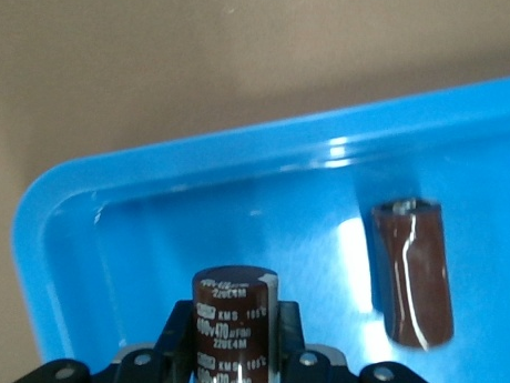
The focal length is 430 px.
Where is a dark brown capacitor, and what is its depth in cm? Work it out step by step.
Position in the image: (408, 223)
Endpoints: (405, 199), (422, 347)
Apparent size = √((422 − 405)² + (347 − 199)²) = 149 px
Actual size ≈ 6.5 cm
Distance from the camera = focal length × actual size ÷ apparent size = 430 × 6.5 ÷ 149 = 18.8 cm
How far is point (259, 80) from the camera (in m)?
0.196
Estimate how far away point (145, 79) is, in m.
0.196
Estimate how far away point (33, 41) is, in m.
0.194
